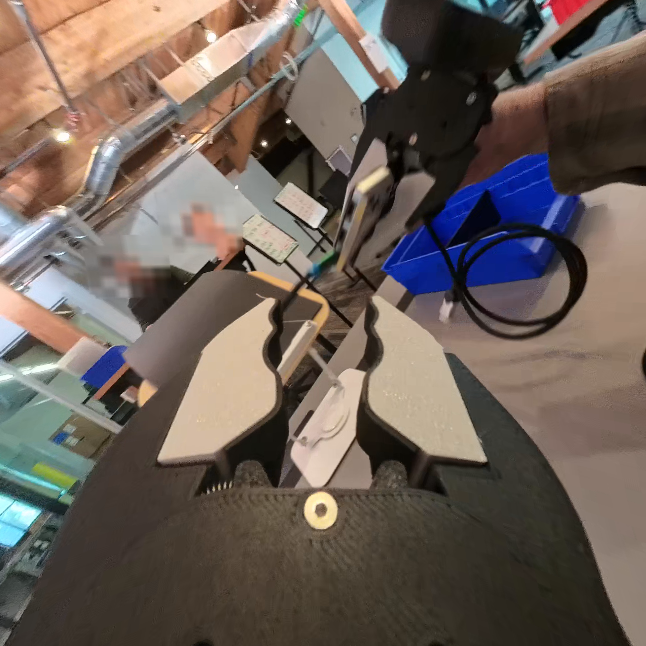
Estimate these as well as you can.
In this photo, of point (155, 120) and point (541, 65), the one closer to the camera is point (155, 120).
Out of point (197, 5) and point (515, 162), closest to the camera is point (515, 162).
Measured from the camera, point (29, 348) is 3.50 metres away.
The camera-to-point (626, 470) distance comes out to 0.21 metres.
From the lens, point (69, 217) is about 2.42 metres away.
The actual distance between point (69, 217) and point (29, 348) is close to 2.27 metres.
